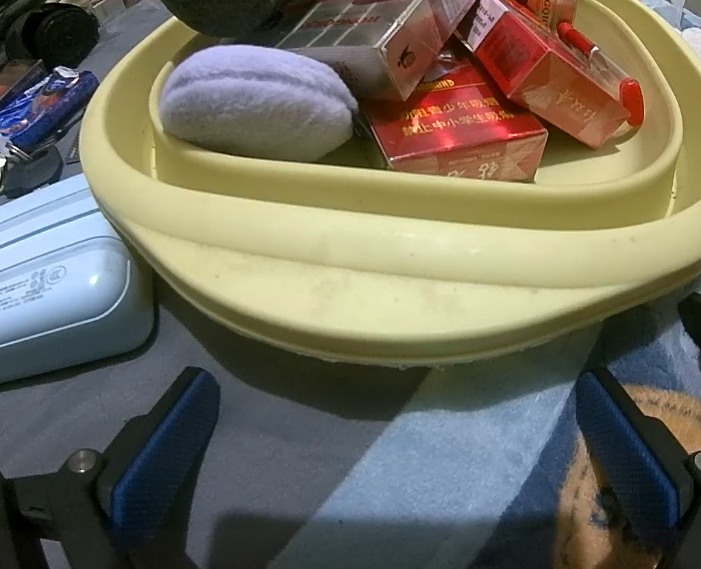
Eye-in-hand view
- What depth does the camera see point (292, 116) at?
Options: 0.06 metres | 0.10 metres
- 0.10 metres
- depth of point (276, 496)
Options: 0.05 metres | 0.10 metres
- 0.10 metres
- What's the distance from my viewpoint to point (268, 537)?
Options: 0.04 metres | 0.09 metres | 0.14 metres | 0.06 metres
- 0.09 metres
